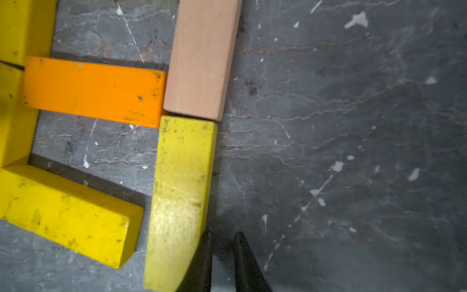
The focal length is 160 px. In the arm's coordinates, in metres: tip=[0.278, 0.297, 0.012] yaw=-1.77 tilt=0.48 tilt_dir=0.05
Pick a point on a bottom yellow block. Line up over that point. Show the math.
Bottom yellow block: pixel (187, 136)
Where the gripper would land: (226, 237)
Gap right in the picture ≈ -0.018 m
Gap up in the picture ≈ 0.055 m
Picture right, in the arm's axes = (cos(yaw), sin(yaw)) = (cos(-1.77), sin(-1.77)) = (-0.198, -0.980)
Picture up, in the arm's axes = (-sin(yaw), cos(yaw)) = (0.980, -0.198)
Move = gap right · picture right + gap up · picture up = -0.018 · (-0.198, -0.980) + 0.055 · (0.980, -0.198) = (0.057, 0.007) m
Goal = tip + move = (0.278, 0.297) + (0.057, 0.007) = (0.335, 0.304) m
Distance to move = √(0.057² + 0.007²) = 0.057 m
Lined up before moving (within 0.02 m)? 0.057 ≥ 0.02, so no
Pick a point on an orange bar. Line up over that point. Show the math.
Orange bar: pixel (117, 93)
Where the gripper would land: (226, 237)
Gap right in the picture ≈ -0.058 m
Gap up in the picture ≈ 0.077 m
Picture right, in the arm's axes = (cos(yaw), sin(yaw)) = (cos(-1.77), sin(-1.77)) = (-0.198, -0.980)
Picture up, in the arm's axes = (-sin(yaw), cos(yaw)) = (0.980, -0.198)
Move = gap right · picture right + gap up · picture up = -0.058 · (-0.198, -0.980) + 0.077 · (0.980, -0.198) = (0.087, 0.042) m
Goal = tip + move = (0.278, 0.297) + (0.087, 0.042) = (0.365, 0.339) m
Distance to move = √(0.087² + 0.042²) = 0.097 m
Lined up before moving (within 0.02 m)? 0.097 ≥ 0.02, so no
